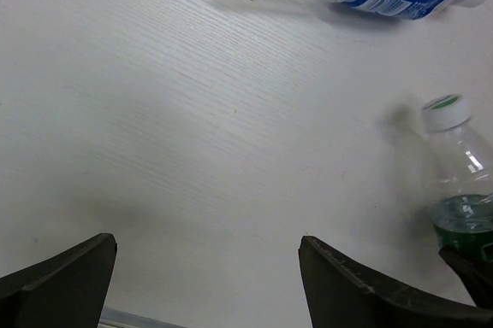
(1) How far is the bottle near (460, 166) from where the fingertips are?
Solution: 274 millimetres.
